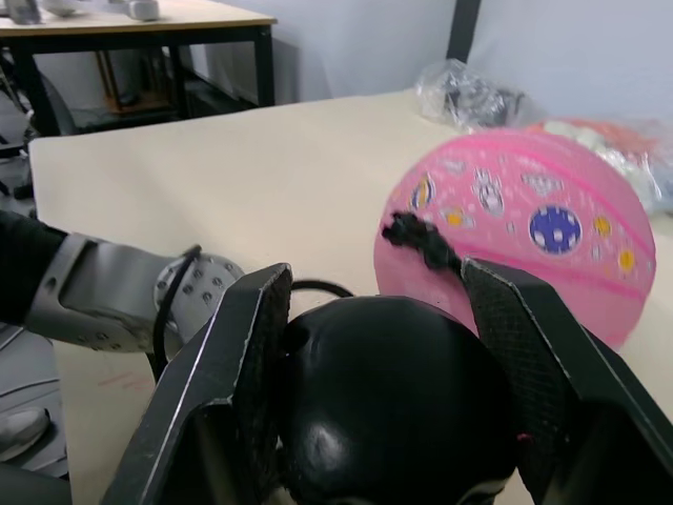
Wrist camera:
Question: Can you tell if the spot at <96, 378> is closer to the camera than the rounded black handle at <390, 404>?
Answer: no

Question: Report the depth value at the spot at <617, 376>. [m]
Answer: about 0.058 m

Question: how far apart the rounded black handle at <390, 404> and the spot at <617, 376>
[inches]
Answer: about 1.3 in

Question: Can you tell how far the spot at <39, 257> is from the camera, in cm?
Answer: about 22.7 cm

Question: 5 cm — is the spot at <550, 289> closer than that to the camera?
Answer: no

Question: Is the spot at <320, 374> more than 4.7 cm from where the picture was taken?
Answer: yes

